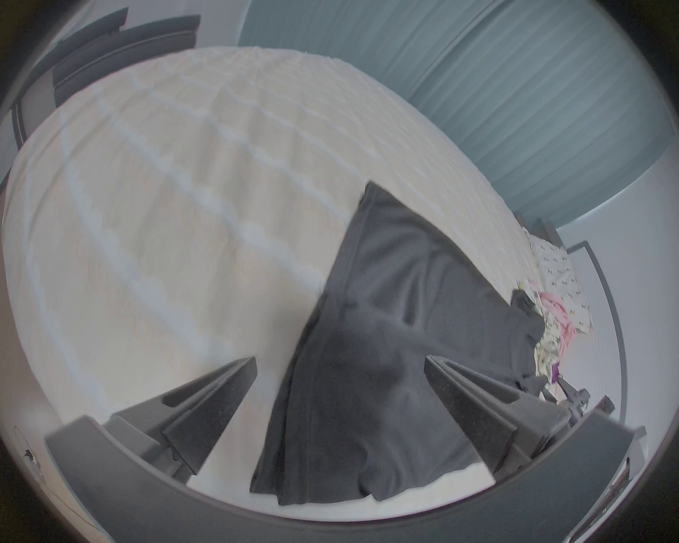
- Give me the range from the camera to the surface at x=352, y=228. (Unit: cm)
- The estimated depth of the surface at x=352, y=228 from the camera is 16.5 cm.
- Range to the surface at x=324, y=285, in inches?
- The z-distance from the camera to the surface at x=324, y=285 is 5.3 in.
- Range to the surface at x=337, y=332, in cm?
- Along the camera's viewing axis, the surface at x=337, y=332 is 11.9 cm out.
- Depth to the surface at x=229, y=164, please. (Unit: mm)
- The surface at x=229, y=164 is at a depth of 135 mm.
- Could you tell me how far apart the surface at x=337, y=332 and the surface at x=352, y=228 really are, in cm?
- The straight-line distance between the surface at x=337, y=332 and the surface at x=352, y=228 is 9.3 cm.
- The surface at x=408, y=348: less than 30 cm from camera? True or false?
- true
